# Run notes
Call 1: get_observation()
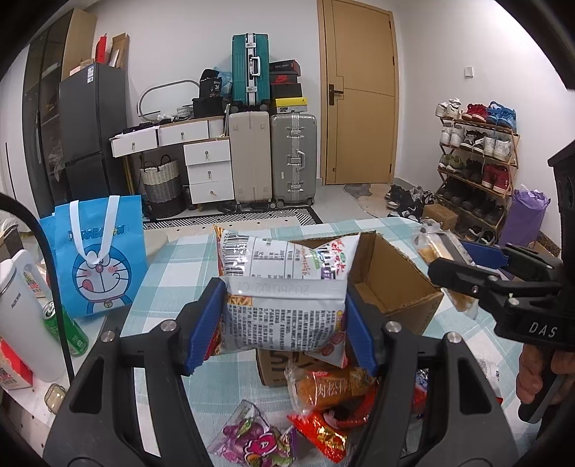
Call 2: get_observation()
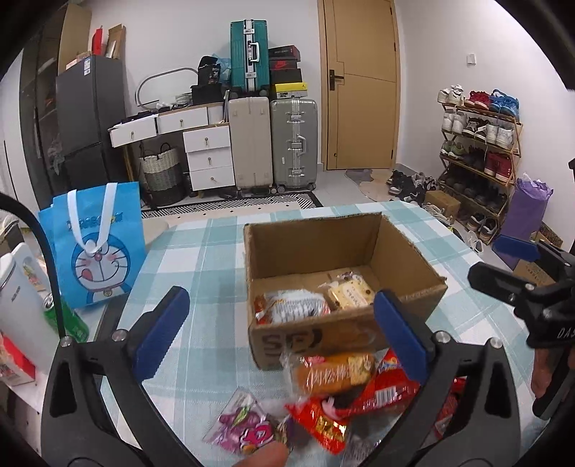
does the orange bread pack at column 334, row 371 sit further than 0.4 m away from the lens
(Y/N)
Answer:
N
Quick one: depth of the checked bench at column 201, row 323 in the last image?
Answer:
approx. 0.37 m
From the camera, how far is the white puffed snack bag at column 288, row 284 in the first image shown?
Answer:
approx. 0.11 m
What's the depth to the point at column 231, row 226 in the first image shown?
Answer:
approx. 1.94 m
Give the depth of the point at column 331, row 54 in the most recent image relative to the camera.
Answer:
approx. 2.29 m
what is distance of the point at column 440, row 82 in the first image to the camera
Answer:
approx. 1.90 m
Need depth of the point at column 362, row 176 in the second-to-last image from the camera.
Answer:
approx. 3.35 m
